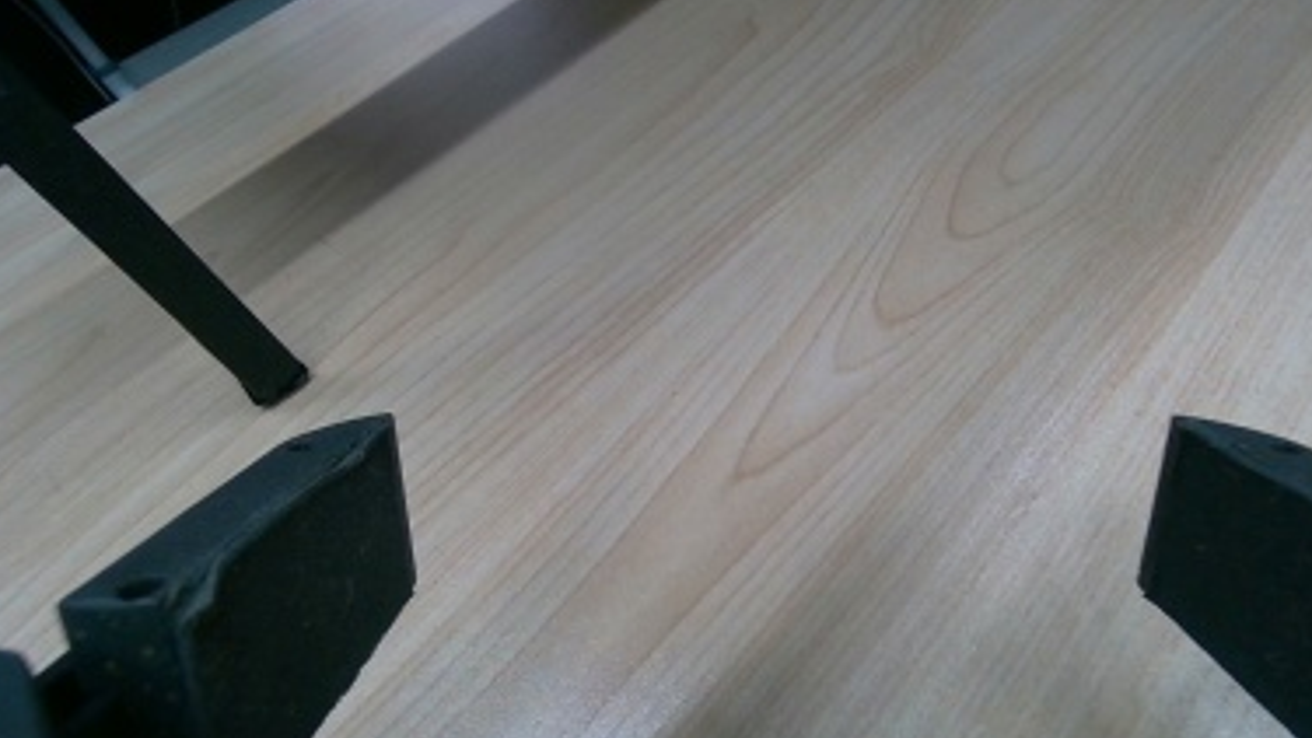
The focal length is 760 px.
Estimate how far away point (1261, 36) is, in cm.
30.1
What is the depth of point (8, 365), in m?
0.40
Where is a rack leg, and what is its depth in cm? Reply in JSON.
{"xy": [148, 257], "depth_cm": 25.9}
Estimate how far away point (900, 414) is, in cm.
22.9
